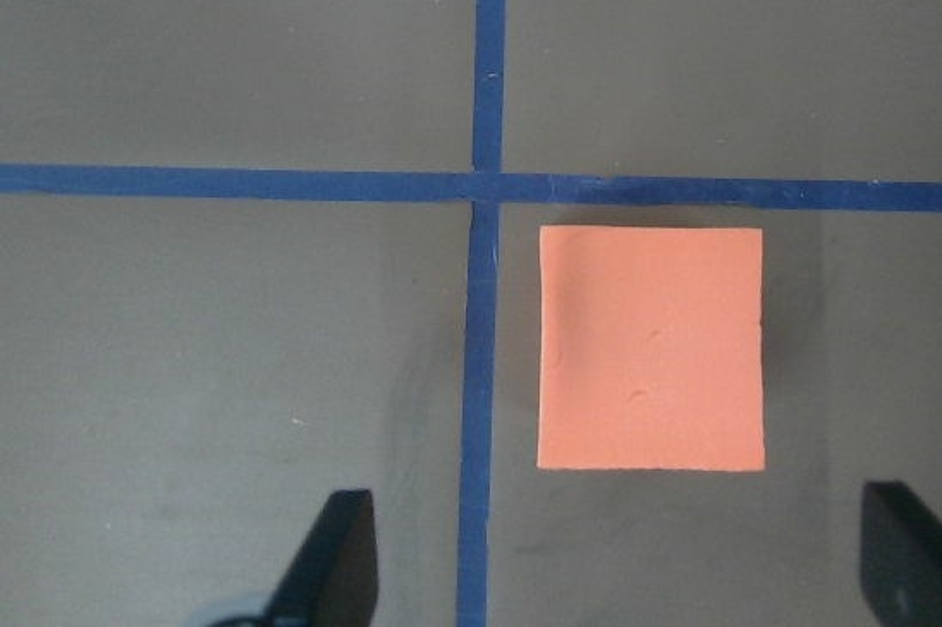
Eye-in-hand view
TCP vertical move in camera frame for the orange block = Up
the orange block along-axis offset from the gripper tips = 47 mm
required lateral move for the orange block = Right
